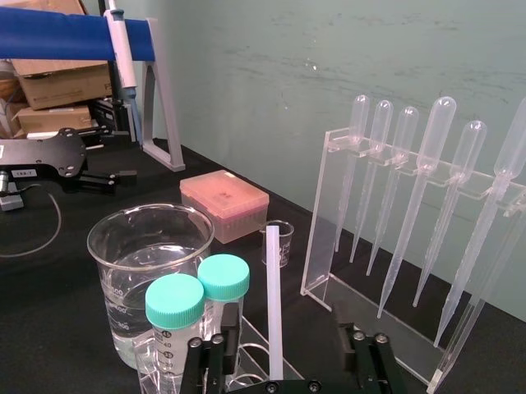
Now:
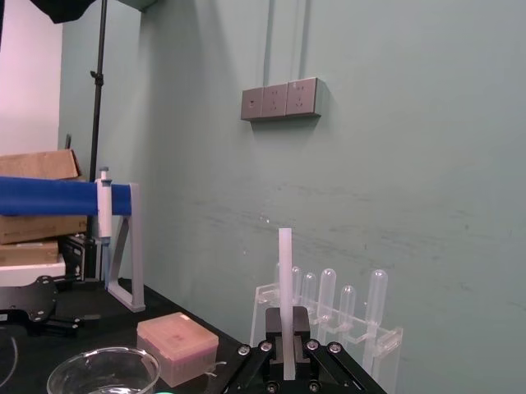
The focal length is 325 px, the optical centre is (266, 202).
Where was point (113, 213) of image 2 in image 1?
[134, 58]
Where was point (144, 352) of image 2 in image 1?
[192, 209]
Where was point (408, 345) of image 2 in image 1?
[476, 205]
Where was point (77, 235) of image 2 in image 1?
[106, 99]
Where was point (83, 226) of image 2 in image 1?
[109, 88]
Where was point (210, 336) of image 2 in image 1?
[260, 194]
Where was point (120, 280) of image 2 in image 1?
[155, 140]
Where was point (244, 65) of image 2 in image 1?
out of view
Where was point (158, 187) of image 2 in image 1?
[181, 36]
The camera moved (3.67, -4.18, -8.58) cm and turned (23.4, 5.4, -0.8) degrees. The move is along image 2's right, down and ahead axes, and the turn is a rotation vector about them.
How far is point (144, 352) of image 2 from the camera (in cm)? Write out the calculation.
Same point in image 1: (192, 209)
Lens distortion: small
Corrected for the turn = (192, 209) rotated by (-23.4, -5.4, 0.8) degrees = (148, 352)
Disparity in x = 148 − 144 = 4 px, too small to triangulate
Estimated depth ≈ 34.0 cm
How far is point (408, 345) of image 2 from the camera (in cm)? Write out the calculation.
Same point in image 1: (476, 205)
Lens distortion: small
Corrected for the turn = (476, 205) rotated by (-23.4, -5.4, 0.8) degrees = (450, 345)
Disparity in x = 450 − 408 = 42 px
Pixels from centre = 450 − 266 = 184 px
Depth = (focal length × move right − pixels from centre × move ahead) ÷ disparity = (325 × 3.67 − 184 × (-8.58)) ÷ 42 = (1192.75 − (-1578.72)) ÷ 42 = 2771.47 ÷ 42 = 66.0 cm
